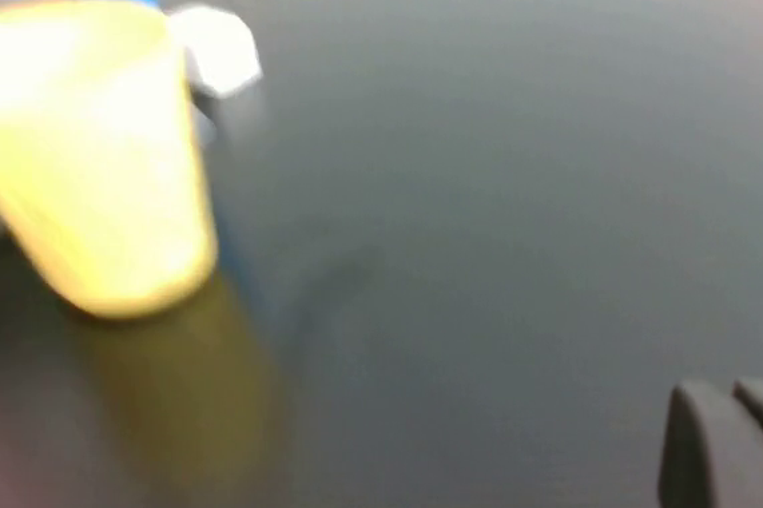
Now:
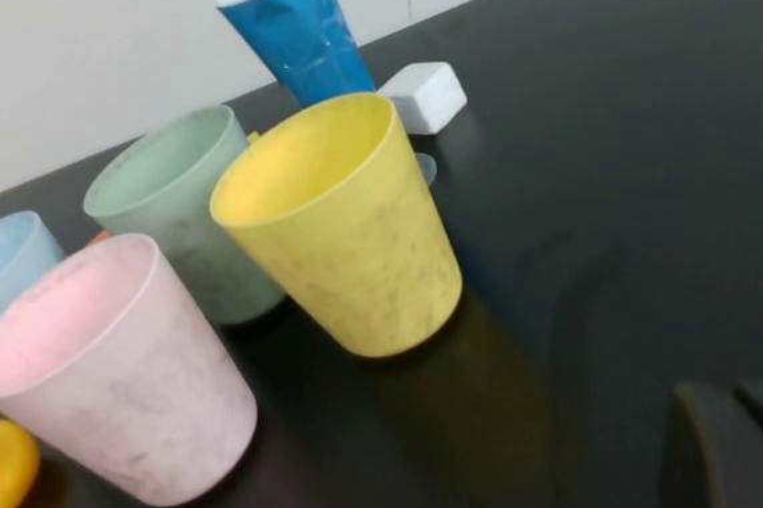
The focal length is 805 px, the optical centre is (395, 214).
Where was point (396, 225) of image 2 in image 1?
[156, 174]
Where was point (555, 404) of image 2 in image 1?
[282, 394]
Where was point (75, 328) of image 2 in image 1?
out of view
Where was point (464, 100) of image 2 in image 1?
[257, 71]
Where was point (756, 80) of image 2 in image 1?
[534, 125]
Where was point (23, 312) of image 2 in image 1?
out of view
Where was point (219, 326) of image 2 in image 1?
out of view
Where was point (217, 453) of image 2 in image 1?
out of view
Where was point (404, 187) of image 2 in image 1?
[175, 136]
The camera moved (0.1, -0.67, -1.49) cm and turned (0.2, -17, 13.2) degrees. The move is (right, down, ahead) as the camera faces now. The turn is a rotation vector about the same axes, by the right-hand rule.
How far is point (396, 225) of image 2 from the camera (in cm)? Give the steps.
Same point in image 1: (156, 174)
Lens distortion: small
Without the rotation = (156, 174) rotated by (-0.2, 17, -13.2) degrees = (397, 205)
Parallax in y = 205 − 225 = -20 px
Pixels from centre = 205 − 214 = -9 px
Depth = (focal length × move down − pixels from centre × move ahead) ÷ parallax = (805 × (-0.67) − (-9) × (-1.49)) ÷ (-20) = (-539.35 − 13.41) ÷ (-20) = -552.76 ÷ (-20) = 27.6 cm
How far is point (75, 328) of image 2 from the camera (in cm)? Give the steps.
Same point in image 1: out of view, so can't triangulate
Depth ≈ 32.4 cm
